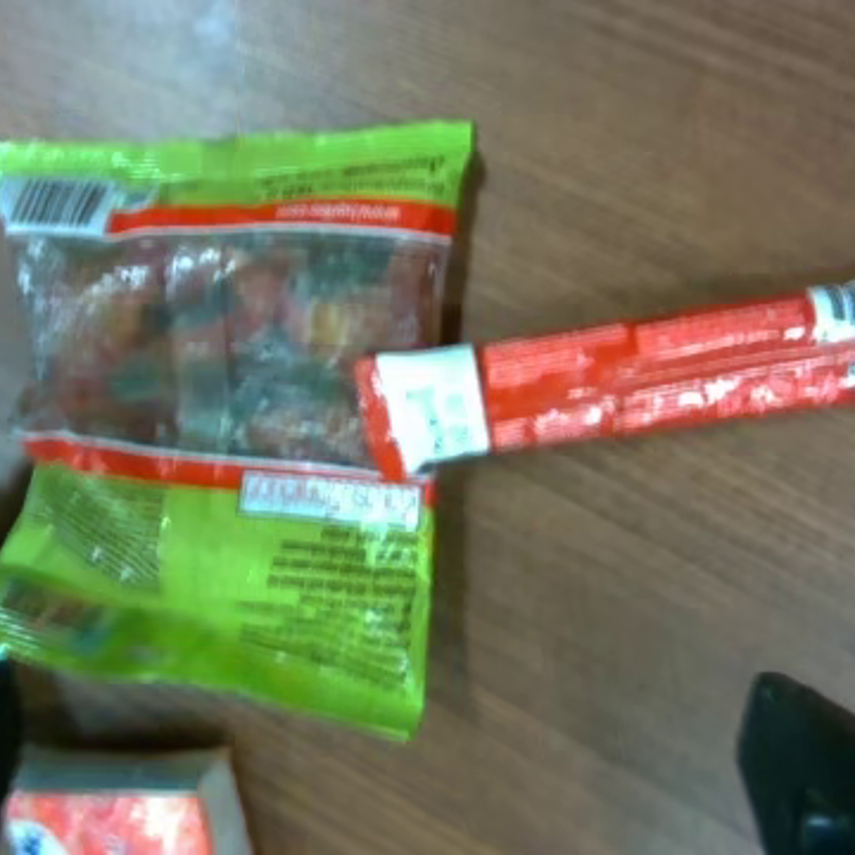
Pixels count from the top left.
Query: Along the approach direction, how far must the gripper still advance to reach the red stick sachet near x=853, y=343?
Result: Close to 11.1 centimeters.
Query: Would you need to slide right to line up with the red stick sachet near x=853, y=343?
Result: yes
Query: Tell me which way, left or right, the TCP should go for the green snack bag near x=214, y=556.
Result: I'm going with left.
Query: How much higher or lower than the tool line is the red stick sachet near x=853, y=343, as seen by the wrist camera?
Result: 1.1 centimeters up in the tool frame.
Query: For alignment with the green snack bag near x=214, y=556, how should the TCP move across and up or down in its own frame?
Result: Move the gripper 4.6 centimeters left and 5.1 centimeters down.
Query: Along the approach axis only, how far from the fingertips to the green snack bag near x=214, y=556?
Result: Roughly 10.7 centimeters ahead of the tips.
